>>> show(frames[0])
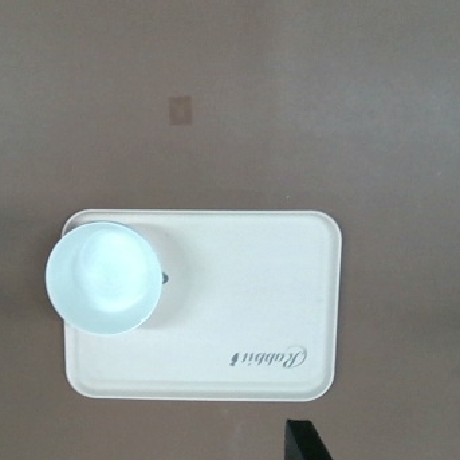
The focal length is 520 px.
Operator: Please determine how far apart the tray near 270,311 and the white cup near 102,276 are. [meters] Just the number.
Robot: 0.191
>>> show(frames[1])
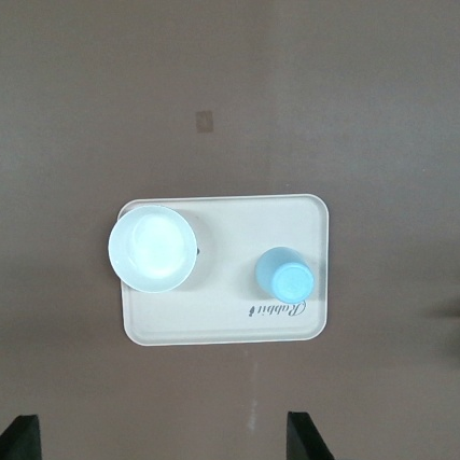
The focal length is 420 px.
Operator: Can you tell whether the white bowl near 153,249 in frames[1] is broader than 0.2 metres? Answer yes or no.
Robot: no
